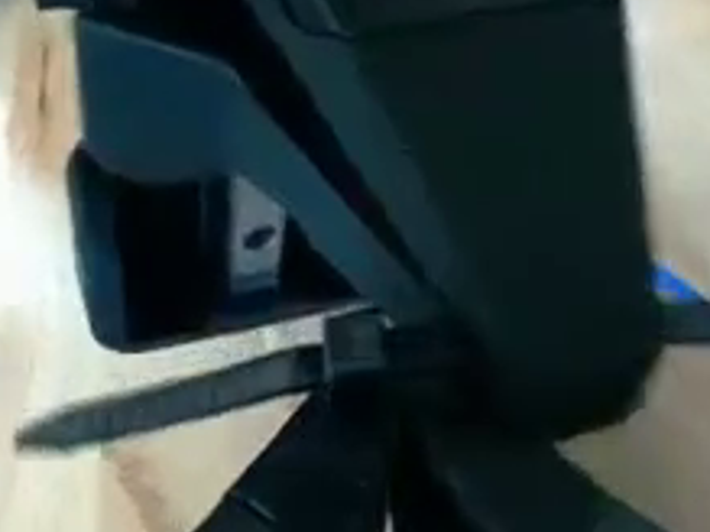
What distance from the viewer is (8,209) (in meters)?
0.347

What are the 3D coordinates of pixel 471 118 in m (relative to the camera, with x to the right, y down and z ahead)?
(0.012, -0.015, 0.108)

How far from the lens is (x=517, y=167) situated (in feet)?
0.355

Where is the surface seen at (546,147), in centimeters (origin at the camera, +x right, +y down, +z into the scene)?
(2.0, -1.2, 11.0)

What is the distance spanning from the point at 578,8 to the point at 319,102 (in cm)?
3.2

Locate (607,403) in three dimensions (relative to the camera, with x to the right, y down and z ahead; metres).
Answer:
(0.024, 0.013, 0.105)

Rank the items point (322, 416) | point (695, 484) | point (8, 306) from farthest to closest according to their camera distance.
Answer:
point (8, 306), point (695, 484), point (322, 416)

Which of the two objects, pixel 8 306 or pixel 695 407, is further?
pixel 8 306

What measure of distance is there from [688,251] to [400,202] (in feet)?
0.335

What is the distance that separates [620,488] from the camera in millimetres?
174

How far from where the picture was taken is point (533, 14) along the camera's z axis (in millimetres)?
115

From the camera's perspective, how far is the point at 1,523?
253 mm

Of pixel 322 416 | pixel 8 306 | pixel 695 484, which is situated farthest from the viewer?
pixel 8 306

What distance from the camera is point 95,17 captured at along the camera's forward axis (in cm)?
13.3

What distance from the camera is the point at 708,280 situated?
18.8 centimetres

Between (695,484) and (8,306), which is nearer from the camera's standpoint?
(695,484)

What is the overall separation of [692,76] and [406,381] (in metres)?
0.142

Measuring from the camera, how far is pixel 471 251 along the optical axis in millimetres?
104

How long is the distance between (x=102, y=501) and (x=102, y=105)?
0.124 m

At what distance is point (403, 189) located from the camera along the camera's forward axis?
0.349 ft

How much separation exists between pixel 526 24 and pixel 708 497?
0.087 metres
